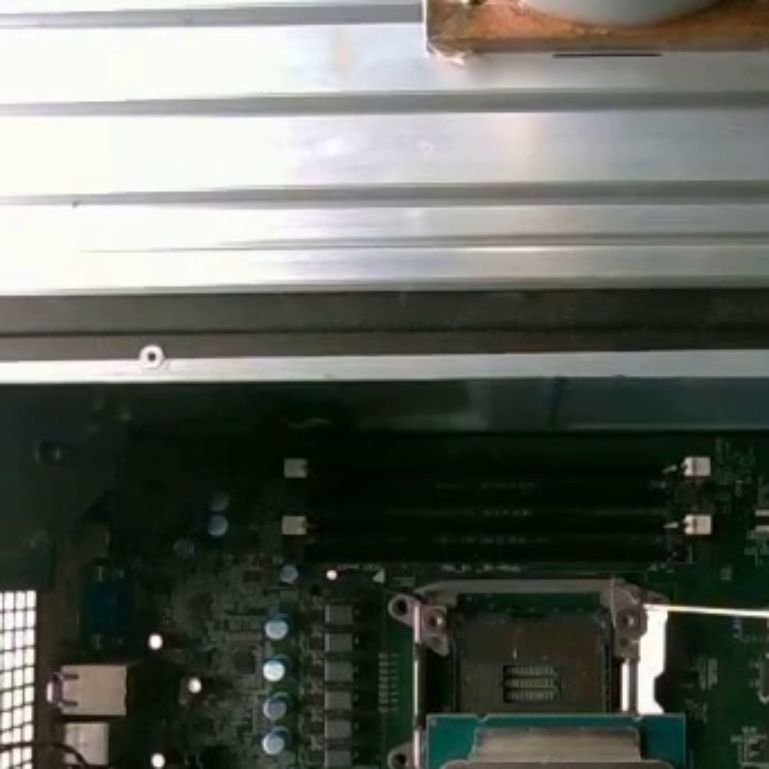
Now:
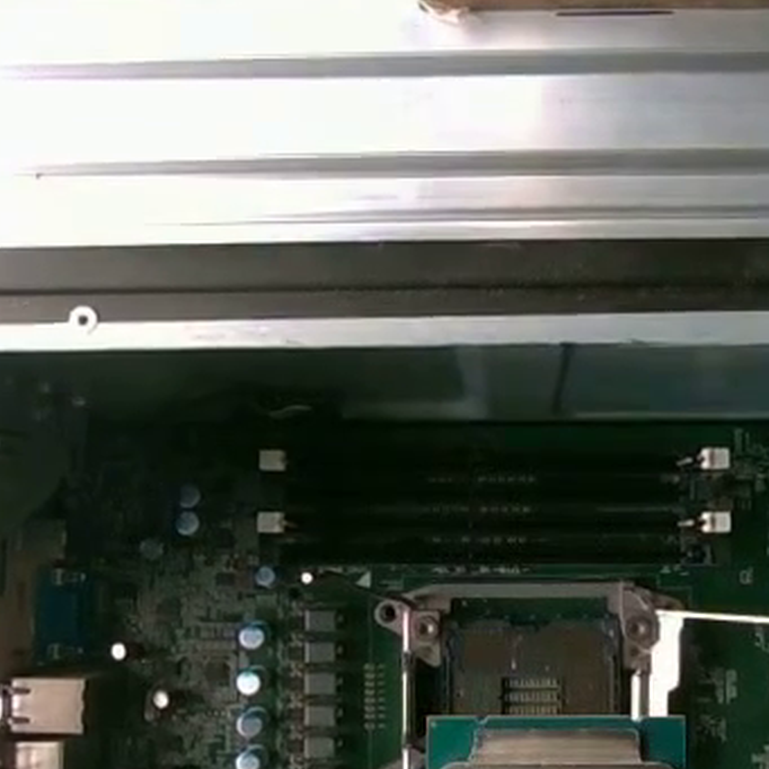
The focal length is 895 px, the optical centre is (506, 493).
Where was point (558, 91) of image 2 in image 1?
[554, 127]
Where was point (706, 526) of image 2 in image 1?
[689, 528]
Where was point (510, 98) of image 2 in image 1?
[511, 133]
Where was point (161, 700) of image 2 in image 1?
[194, 686]
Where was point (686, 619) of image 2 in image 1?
[671, 612]
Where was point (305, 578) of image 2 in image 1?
[329, 575]
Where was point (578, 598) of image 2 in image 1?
[573, 593]
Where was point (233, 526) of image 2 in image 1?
[259, 528]
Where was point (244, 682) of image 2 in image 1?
[270, 669]
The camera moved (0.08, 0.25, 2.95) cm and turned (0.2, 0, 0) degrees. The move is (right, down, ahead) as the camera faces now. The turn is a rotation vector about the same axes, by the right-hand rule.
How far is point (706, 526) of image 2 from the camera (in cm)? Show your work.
Same point in image 1: (689, 528)
Lens distortion: small
Corrected for the turn = (689, 528) rotated by (-0.2, 0, 0) degrees = (689, 531)
Parallax in x = 689 - 706 = -17 px
Pixels from centre = 689 - 506 = 183 px
Depth = (focal length × move right - pixels from centre × move ahead) / parallax = (895 × 0.08 - 183 × 2.95) / (-17) = (71.6 - 539.85) / (-17) = -468.25 / (-17) = 27.5 cm
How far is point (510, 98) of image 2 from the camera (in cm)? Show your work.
Same point in image 1: (511, 133)
Lens distortion: small
Corrected for the turn = (511, 133) rotated by (-0.2, 0, 0) degrees = (511, 137)
Parallax in y = 137 - 98 = 39 px
Pixels from centre = 137 - 493 = -356 px
Depth = (focal length × move down - pixels from centre × move ahead) / parallax = (895 × 0.25 - (-356) × 2.95) / 39 = (223.75 - (-1050.2)) / 39 = 1273.95 / 39 = 32.7 cm
